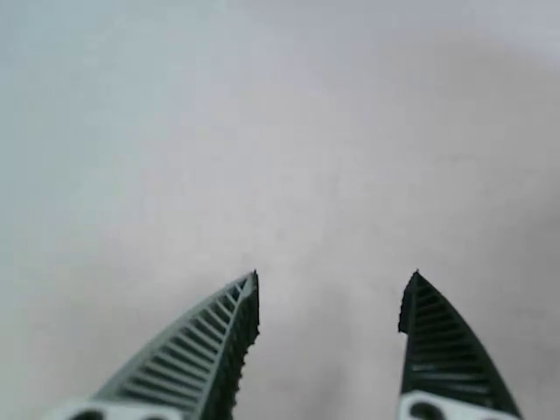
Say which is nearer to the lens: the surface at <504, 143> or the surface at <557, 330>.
surface at <557, 330>
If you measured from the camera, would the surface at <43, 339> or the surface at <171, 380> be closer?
surface at <171, 380>
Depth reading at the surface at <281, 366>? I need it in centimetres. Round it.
16
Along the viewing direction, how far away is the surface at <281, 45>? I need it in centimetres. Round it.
28
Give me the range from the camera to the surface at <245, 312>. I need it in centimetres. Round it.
11
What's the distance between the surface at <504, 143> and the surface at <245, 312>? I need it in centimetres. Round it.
16
